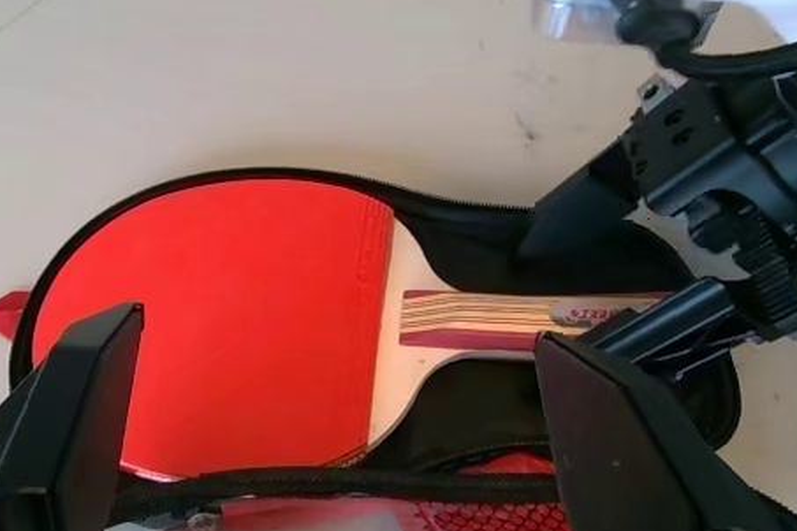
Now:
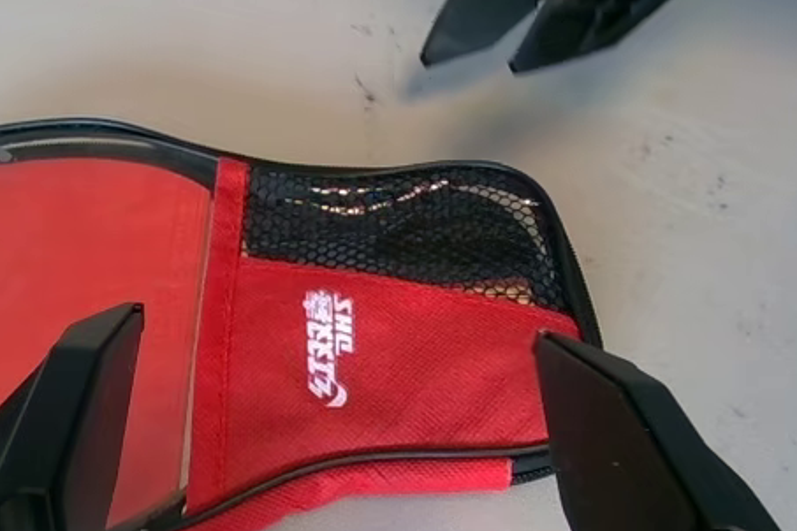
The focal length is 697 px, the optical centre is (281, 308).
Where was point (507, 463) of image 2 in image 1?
hidden
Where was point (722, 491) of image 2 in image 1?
on the gripper
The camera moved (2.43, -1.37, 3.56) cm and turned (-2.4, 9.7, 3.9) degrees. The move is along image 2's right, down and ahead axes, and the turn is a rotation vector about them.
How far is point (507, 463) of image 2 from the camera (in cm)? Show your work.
Match in image 1: hidden, so can't triangulate
Depth ≈ 19.6 cm
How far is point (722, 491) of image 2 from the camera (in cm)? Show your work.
Match in image 1: it moves with the camera, so can't triangulate
Depth ≈ 8.0 cm
